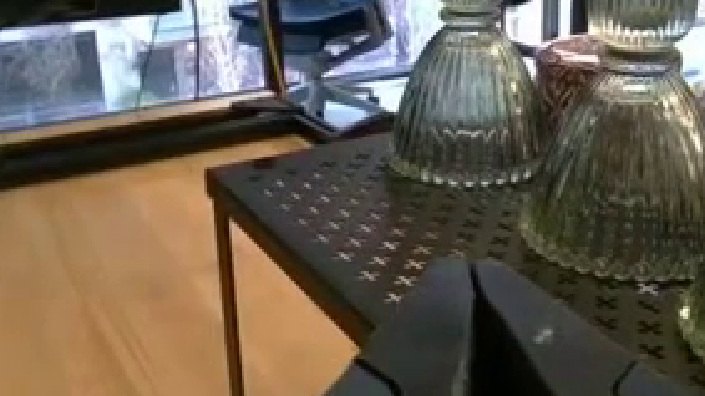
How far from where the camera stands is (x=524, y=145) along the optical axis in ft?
0.99

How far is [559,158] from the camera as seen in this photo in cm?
25.0

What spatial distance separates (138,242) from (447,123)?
0.35 metres

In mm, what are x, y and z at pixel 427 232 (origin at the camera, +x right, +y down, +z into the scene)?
(25, 11, 260)

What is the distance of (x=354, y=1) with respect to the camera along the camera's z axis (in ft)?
12.03

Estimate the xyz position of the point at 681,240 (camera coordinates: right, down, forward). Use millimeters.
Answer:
(95, 12, 227)

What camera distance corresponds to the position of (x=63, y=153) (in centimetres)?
75.9

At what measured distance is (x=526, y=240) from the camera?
9.86 inches

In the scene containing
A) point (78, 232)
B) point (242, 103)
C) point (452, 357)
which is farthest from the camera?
point (242, 103)

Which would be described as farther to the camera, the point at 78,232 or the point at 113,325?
the point at 78,232

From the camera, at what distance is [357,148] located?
34.5 centimetres

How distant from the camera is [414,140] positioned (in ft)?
1.03

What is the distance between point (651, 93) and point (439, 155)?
0.302 feet

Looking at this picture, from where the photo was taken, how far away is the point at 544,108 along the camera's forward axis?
12.29 inches

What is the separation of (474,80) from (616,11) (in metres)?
0.08

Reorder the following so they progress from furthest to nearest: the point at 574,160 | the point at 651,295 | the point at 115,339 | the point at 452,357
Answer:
the point at 115,339 > the point at 574,160 > the point at 651,295 > the point at 452,357

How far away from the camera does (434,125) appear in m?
0.31

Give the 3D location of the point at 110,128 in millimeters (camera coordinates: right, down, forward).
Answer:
(-241, -71, 823)

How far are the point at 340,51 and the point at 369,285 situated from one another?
11.606ft

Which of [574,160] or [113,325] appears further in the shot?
[113,325]

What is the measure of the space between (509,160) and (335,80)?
11.707 ft

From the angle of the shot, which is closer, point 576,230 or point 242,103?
point 576,230
